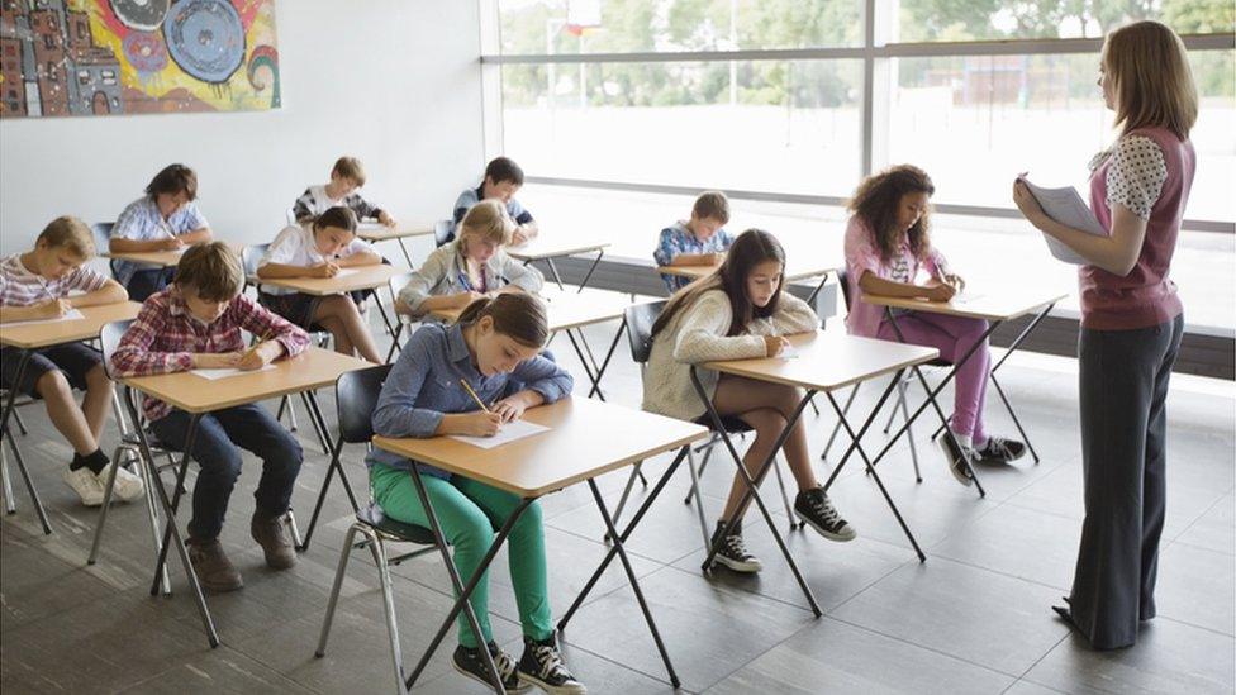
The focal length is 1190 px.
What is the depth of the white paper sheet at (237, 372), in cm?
329.3
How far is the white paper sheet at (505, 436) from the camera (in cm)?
271.1
